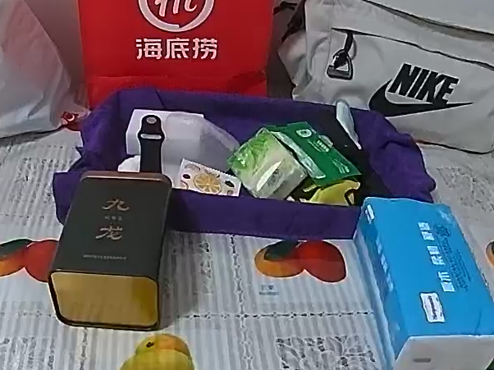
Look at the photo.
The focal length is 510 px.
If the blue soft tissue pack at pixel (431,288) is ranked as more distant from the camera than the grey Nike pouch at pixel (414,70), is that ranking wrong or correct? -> Wrong
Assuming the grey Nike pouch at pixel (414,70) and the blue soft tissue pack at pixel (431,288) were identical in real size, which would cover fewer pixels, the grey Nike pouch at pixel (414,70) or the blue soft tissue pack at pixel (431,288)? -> The grey Nike pouch
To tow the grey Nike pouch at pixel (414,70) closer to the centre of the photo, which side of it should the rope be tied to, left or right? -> Left
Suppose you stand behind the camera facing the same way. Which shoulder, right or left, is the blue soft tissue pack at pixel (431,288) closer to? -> Right
